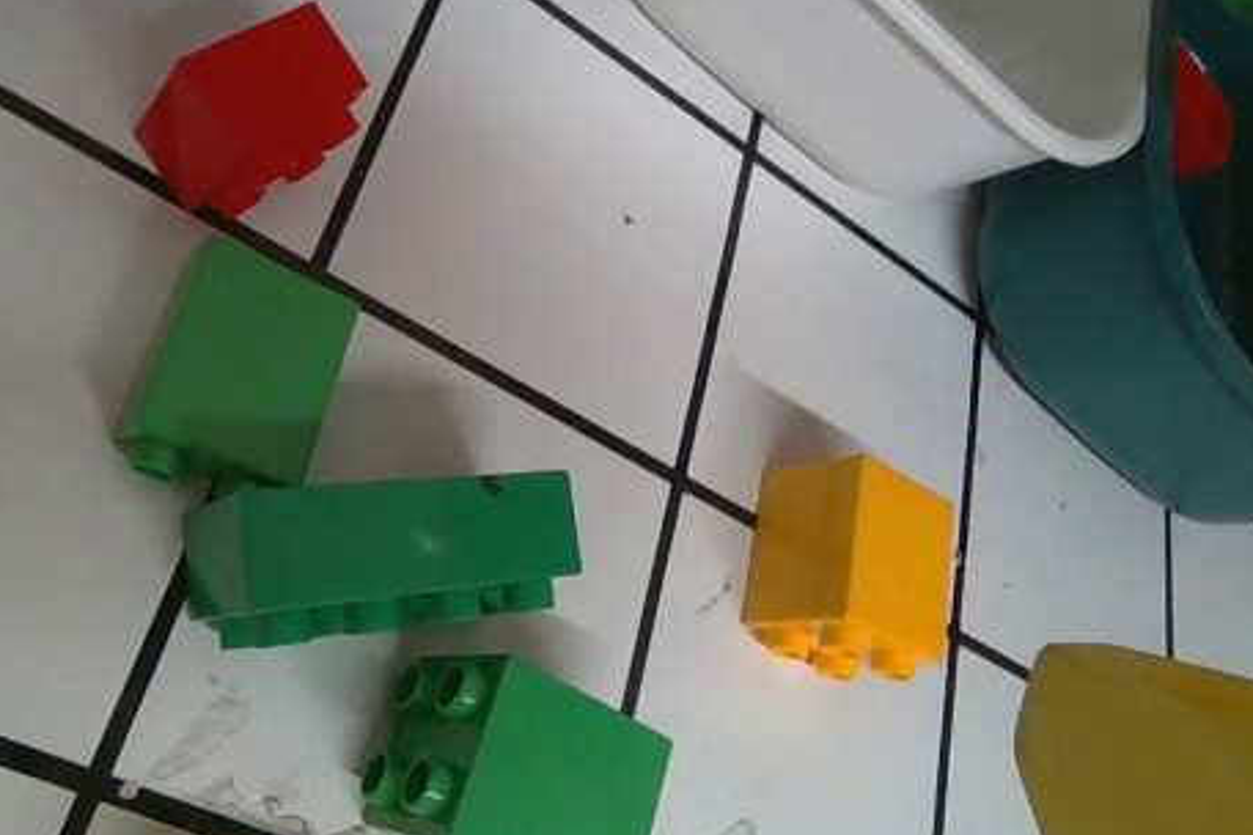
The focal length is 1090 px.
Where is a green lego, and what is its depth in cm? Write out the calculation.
Position in the image: (504, 767)
Opposite edges: (396, 722), (651, 823)
Size in the image = sqrt((651 - 396)**2 + (823 - 722)**2) = 274 px
Actual size ~ 4.8 cm
Depth = focal length * actual size / size in the image = 1090 * 4.8 / 274 = 19.1 cm
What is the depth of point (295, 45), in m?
0.20
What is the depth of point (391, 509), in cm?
18.1
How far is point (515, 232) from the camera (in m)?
0.25
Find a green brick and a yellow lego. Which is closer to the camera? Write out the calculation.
Green brick: at (361, 556), depth ~ 17.5 cm
Yellow lego: at (850, 553), depth ~ 23.5 cm
Compare the depths: 17.5 < 23.5
Closer: green brick
